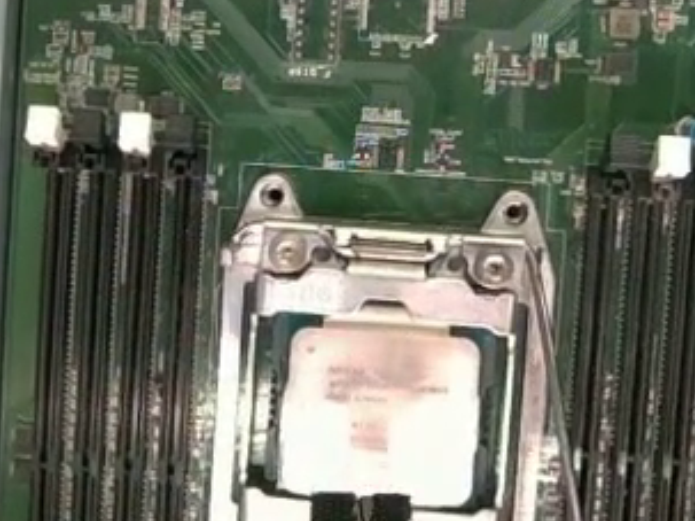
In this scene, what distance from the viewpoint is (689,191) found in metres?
0.203

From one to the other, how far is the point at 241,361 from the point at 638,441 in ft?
0.302

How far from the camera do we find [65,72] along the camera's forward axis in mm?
209

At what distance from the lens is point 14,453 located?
0.715 ft

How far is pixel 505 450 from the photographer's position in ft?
0.688

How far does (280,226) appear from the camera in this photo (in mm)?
208

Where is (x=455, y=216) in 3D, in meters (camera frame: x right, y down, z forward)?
(0.025, -0.010, 0.211)

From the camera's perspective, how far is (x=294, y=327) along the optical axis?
8.26 inches

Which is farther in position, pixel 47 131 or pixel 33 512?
pixel 33 512

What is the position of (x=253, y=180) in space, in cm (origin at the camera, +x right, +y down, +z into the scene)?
(-2.2, -1.9, 21.1)

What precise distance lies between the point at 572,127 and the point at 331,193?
0.057 meters

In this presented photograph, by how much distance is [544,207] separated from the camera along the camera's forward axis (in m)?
0.210

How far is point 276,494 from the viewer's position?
21.2 cm

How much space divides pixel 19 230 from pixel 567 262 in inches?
5.03

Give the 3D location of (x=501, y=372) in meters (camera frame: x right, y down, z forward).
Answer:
(0.034, 0.025, 0.209)

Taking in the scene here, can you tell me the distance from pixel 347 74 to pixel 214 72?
0.031 meters

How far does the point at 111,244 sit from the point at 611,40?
0.124 meters

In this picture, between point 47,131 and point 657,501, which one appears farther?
point 657,501

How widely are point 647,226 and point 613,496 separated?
62mm

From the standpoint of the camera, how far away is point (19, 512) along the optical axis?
22.0 cm
